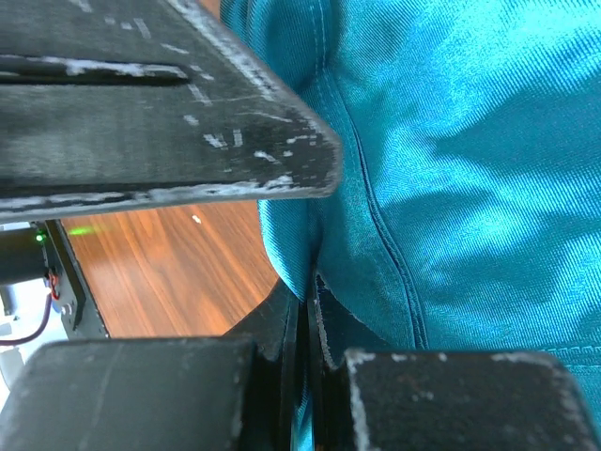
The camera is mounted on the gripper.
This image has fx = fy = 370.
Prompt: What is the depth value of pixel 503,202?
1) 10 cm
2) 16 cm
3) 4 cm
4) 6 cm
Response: 1

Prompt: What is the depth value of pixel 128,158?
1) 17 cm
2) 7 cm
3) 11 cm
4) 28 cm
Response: 2

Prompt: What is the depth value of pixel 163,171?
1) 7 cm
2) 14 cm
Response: 1

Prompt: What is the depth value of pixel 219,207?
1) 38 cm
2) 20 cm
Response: 2

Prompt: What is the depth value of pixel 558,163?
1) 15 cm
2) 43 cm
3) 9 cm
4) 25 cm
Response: 3

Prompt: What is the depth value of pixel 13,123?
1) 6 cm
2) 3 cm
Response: 1

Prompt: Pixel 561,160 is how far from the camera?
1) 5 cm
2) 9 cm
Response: 2

